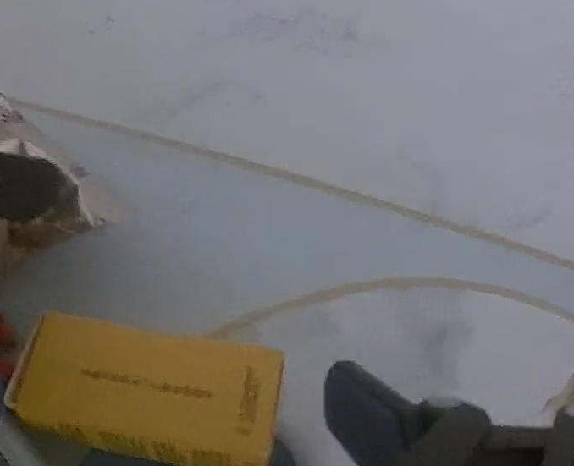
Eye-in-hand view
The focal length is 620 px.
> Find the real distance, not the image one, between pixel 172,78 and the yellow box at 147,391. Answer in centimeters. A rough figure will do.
16 cm
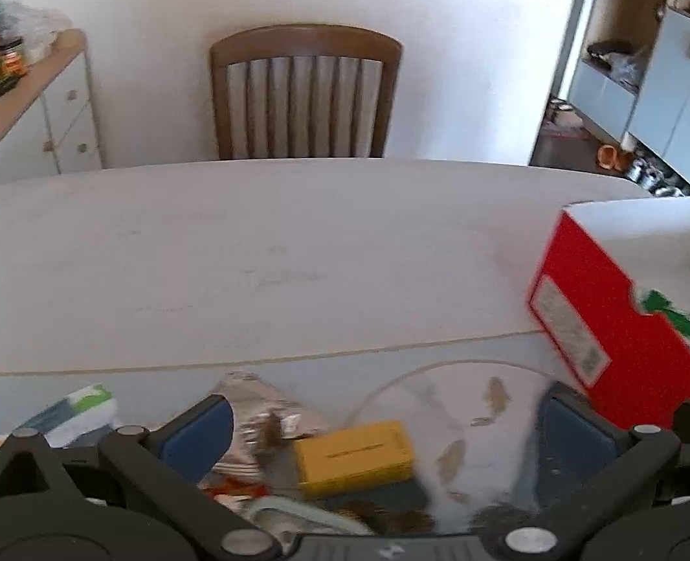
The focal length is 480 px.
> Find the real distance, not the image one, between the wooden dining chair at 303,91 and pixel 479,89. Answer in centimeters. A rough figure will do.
51 cm
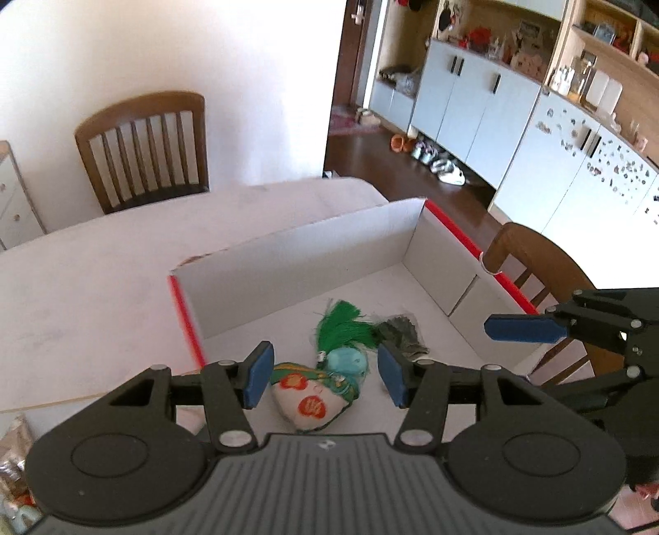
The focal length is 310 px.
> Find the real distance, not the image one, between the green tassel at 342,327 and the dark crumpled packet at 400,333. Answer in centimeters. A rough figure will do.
6 cm
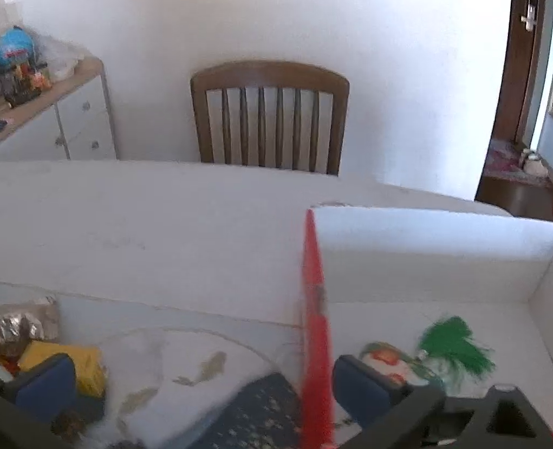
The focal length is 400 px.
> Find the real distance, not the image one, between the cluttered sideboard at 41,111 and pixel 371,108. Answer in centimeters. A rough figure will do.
96 cm
